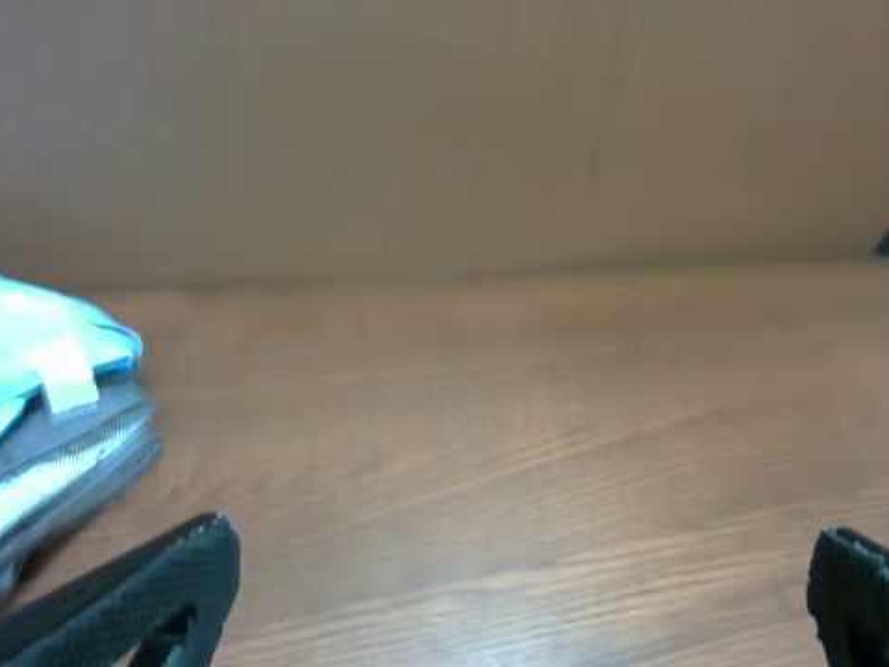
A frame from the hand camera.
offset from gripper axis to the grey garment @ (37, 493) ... left: 28.7 centimetres, down: 16.4 centimetres
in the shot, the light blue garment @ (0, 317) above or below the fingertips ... above
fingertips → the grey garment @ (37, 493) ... 38.7 centimetres
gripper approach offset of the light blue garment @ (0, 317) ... 26.6 centimetres
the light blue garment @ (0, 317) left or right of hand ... left
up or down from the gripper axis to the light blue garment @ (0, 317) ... down
